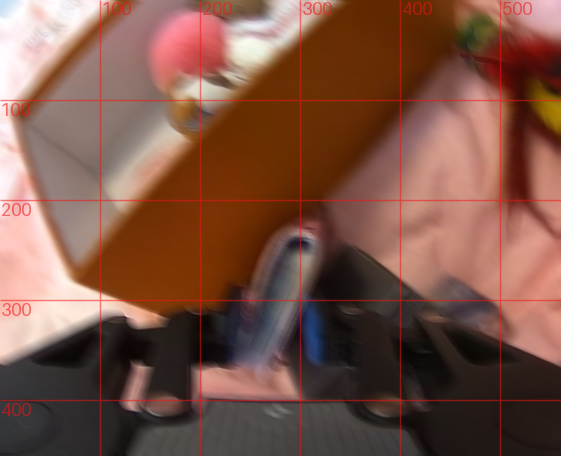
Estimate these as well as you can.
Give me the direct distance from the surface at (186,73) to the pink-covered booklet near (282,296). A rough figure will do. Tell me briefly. approx 19 cm
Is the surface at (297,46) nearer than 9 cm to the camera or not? Nope.
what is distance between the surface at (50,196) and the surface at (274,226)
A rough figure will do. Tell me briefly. Around 14 cm, point to point.
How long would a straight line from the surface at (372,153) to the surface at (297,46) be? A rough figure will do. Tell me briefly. About 11 cm apart.
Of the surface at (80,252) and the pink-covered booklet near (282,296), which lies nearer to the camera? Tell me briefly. the pink-covered booklet near (282,296)
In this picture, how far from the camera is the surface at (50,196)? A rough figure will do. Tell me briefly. Depth: 20 cm.
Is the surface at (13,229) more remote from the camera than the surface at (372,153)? Yep.
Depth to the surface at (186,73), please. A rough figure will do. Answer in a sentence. It's 26 cm away.
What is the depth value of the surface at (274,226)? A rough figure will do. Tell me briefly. Around 23 cm.
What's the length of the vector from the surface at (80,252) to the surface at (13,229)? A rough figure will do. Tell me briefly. ~27 cm
